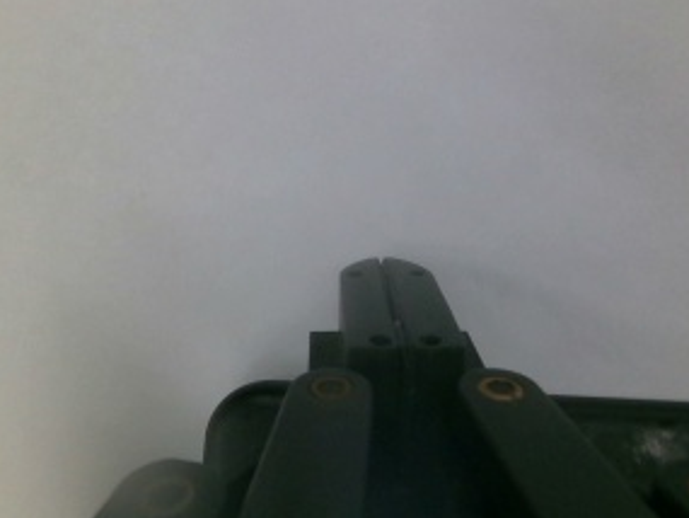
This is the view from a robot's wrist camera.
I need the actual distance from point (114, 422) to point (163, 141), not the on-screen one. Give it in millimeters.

Approx. 68 millimeters

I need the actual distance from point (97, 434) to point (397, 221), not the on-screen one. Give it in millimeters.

Approx. 83 millimeters

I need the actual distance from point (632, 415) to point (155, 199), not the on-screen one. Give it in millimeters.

Approx. 110 millimeters

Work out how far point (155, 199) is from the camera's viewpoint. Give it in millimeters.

Approx. 127 millimeters

